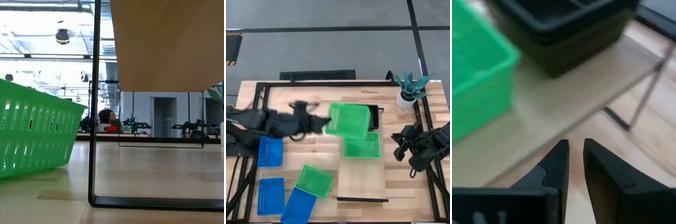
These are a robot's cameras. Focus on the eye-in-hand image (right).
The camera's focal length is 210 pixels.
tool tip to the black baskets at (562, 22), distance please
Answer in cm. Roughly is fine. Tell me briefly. My estimate: 9 centimetres.
